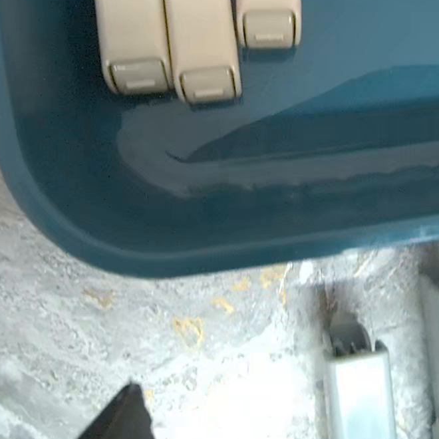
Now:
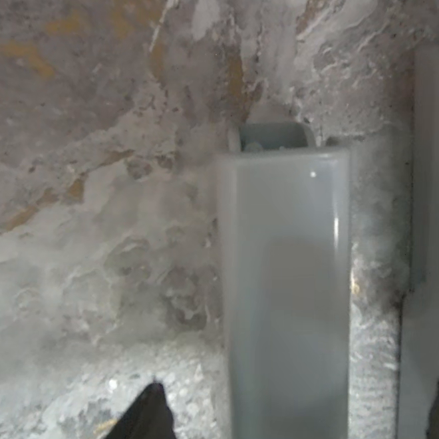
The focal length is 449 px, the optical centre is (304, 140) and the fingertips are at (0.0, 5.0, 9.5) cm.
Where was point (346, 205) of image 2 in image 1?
[390, 369]
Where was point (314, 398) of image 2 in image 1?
out of view
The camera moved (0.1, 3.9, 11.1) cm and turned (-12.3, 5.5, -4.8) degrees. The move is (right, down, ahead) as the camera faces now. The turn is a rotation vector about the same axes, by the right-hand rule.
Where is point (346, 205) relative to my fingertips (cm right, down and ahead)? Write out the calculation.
Same point in image 1: (390, 369)
Lens distortion: small, but non-square pixels can throw off triangulation
Depth by eye ≈ 9.1 cm
Right of the camera = (x - centre x) × depth / focal length = (346 - 304) × 9.1 / 449 = 0.9 cm
Down from the camera = (y - centre y) × depth / focal length = (205 - 140) × 9.1 / 449 = 1.3 cm
From the fingertips = (right, down, depth) - fingertips = (0.9, 1.3, 9.1) - (0.0, 5.0, 9.5) = (0.9, -3.7, -0.4) cm
Between the fingers? no
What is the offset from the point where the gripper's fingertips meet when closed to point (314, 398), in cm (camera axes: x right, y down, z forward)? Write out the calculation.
Same point in image 1: out of view, so can't triangulate
Depth by eye ≈ 9.7 cm
Right of the camera ≈ 0.2 cm
Down from the camera ≈ 5.2 cm
From the fingertips = (right, down, depth) - fingertips = (0.2, 5.2, 9.7) - (0.0, 5.0, 9.5) = (0.2, 0.2, 0.2) cm
Between the fingers? yes
